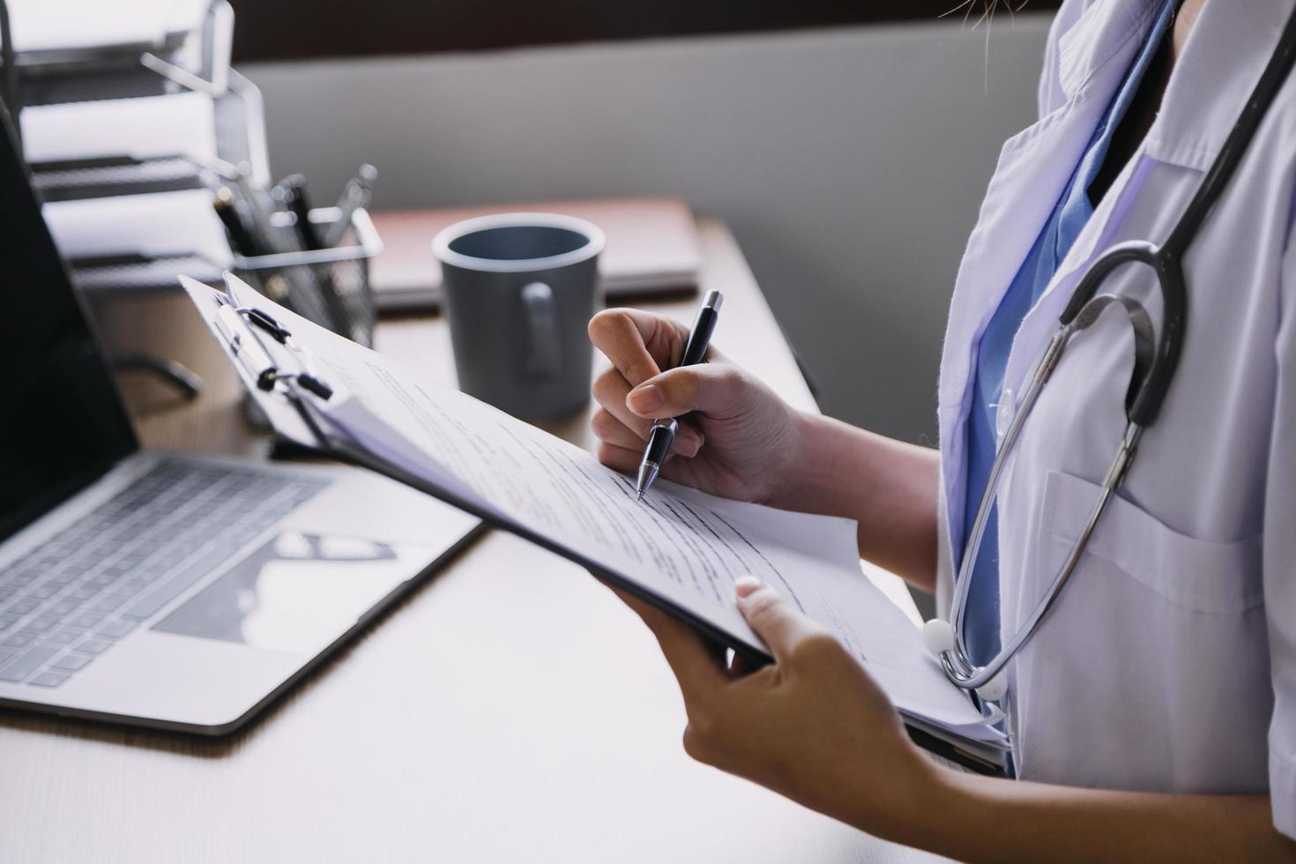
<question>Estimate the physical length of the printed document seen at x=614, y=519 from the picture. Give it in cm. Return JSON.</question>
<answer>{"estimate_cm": 31.1}</answer>
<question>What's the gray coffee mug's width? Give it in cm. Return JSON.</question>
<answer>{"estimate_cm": 7.4}</answer>
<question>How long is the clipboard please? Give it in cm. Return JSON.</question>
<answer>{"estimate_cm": 29.9}</answer>
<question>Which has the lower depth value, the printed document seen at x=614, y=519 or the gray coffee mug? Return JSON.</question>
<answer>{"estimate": "printed document"}</answer>
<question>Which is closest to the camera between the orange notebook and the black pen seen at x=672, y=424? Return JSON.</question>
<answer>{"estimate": "black pen"}</answer>
